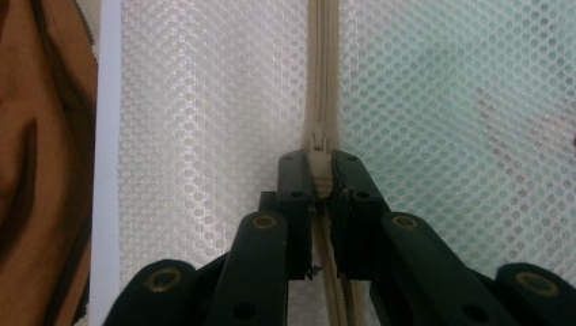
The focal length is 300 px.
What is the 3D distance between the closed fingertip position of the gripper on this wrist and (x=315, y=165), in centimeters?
1.8

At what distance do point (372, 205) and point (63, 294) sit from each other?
0.651ft

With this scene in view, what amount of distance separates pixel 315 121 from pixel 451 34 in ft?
0.235

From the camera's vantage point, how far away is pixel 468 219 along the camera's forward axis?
11.8cm

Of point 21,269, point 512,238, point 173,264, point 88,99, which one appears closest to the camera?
point 173,264

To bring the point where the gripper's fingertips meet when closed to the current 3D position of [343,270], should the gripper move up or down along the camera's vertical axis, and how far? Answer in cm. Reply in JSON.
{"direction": "down", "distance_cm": 2.2}

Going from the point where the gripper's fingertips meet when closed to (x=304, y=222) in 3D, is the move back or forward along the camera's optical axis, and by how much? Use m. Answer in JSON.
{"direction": "back", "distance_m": 0.038}

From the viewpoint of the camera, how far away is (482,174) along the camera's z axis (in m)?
0.118

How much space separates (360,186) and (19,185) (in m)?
0.201

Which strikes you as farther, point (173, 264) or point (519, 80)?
point (519, 80)

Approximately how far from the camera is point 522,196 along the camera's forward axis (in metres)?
0.117

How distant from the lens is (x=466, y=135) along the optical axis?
12.0 cm

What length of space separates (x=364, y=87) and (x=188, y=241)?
93 mm

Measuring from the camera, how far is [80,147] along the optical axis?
181mm

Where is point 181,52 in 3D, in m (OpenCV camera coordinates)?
(-0.043, -0.045, 0.119)

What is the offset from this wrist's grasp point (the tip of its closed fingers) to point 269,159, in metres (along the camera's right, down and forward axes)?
(-0.016, -0.008, 0.009)

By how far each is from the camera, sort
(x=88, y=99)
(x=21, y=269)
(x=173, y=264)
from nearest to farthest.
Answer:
(x=173, y=264)
(x=21, y=269)
(x=88, y=99)

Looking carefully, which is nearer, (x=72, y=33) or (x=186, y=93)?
(x=186, y=93)

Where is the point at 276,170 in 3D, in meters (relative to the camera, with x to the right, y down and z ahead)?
(-0.004, 0.003, 0.115)

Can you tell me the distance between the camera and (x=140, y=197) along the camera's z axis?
0.119 metres

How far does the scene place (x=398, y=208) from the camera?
0.106m

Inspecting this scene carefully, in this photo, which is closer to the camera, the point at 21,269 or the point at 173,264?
the point at 173,264

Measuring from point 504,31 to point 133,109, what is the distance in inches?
6.11

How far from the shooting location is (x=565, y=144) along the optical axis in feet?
0.380

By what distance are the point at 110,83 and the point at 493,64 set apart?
158 millimetres

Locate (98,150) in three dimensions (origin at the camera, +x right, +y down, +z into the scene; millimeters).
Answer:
(-78, -5, 121)

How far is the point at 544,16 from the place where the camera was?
0.388 feet
